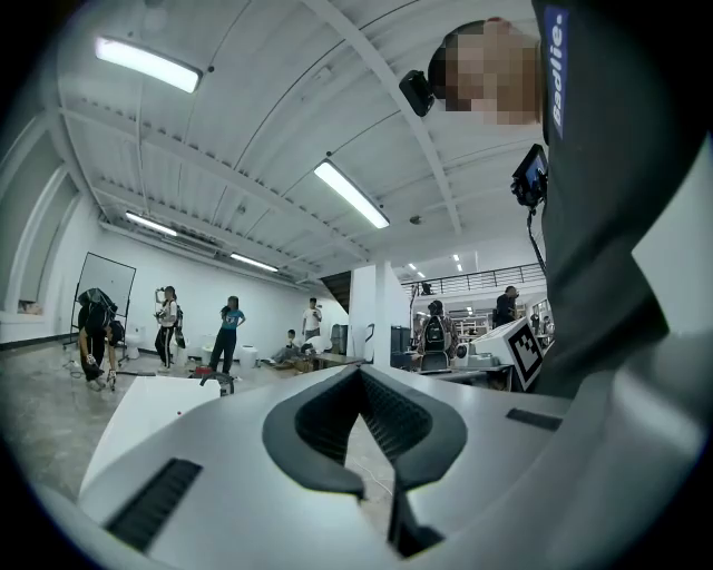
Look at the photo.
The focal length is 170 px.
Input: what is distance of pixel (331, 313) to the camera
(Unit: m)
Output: About 6.25 metres
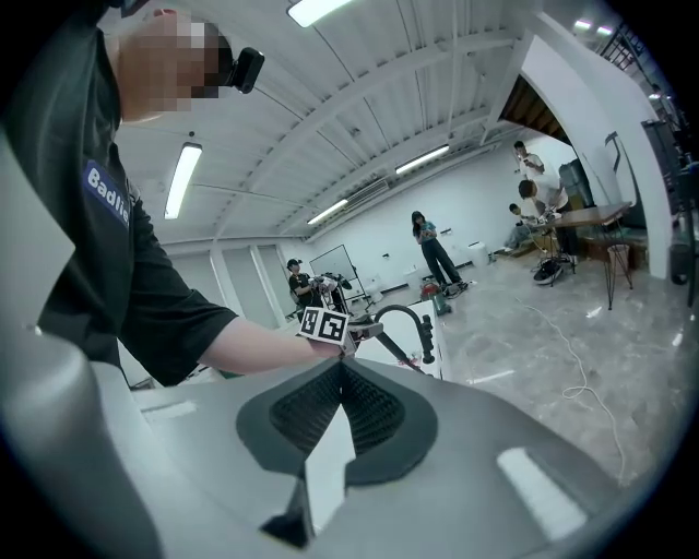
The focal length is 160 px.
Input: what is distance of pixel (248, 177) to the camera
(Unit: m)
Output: About 2.10 metres
